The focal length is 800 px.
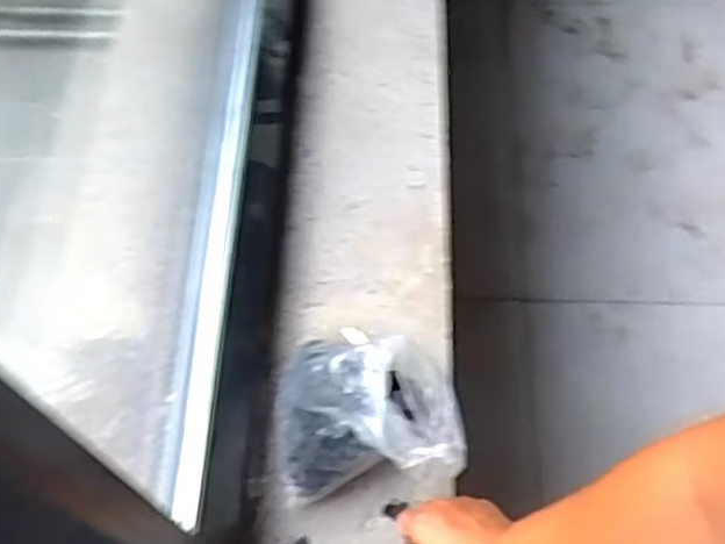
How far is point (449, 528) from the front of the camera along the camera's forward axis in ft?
2.265

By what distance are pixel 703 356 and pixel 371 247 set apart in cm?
100.4

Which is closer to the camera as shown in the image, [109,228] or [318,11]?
[109,228]

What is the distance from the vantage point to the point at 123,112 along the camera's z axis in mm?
1067

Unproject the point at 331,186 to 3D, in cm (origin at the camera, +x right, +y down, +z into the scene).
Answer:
(-3.7, -10.4, 97.5)

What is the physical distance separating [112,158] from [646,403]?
1.220 metres

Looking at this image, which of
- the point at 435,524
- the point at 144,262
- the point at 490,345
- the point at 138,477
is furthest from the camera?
the point at 490,345

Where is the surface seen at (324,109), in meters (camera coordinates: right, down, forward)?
(-0.048, -0.207, 1.024)

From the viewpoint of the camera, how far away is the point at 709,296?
157.7 cm

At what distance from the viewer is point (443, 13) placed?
1.145 metres

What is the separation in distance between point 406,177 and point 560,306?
2.330 feet

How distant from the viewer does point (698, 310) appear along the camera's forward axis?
5.181 ft

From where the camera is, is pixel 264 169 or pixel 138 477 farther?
pixel 264 169

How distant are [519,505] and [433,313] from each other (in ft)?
3.259

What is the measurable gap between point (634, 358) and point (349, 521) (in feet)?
3.397

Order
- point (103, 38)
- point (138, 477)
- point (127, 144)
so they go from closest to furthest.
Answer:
point (138, 477) < point (127, 144) < point (103, 38)

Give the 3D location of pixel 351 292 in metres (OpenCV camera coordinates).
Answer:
(-0.013, 0.023, 0.911)

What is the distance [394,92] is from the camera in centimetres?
104.9

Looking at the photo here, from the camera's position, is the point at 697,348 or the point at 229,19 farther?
the point at 697,348

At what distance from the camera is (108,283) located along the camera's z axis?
924mm

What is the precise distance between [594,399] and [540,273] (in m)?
0.314

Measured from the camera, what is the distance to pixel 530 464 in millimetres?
1741

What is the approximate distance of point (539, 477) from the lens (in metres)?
1.749
